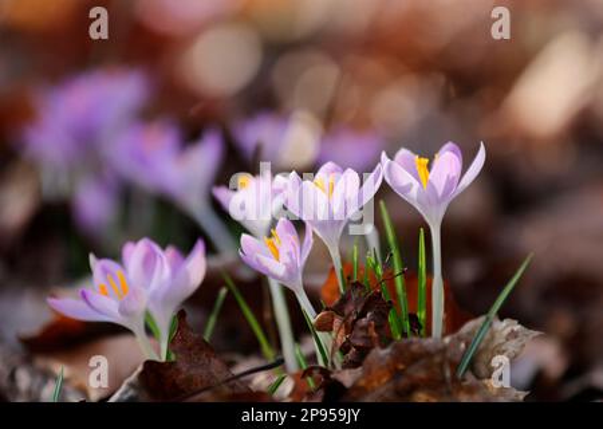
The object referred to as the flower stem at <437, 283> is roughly 4 centimeters long.
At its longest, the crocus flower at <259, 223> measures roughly 8 centimeters.
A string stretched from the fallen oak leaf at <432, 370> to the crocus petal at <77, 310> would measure 14 centimeters.
